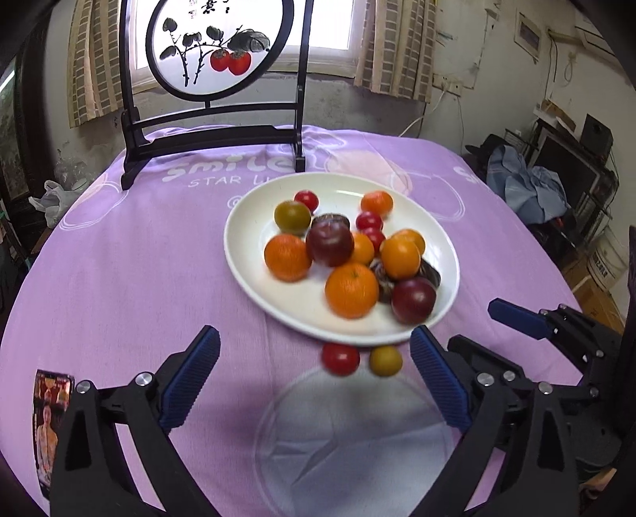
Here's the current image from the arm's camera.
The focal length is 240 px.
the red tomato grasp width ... 2.9 centimetres.
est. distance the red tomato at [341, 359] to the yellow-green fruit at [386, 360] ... 3.5 centimetres.
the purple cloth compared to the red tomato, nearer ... The red tomato.
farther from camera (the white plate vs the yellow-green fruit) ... The white plate.
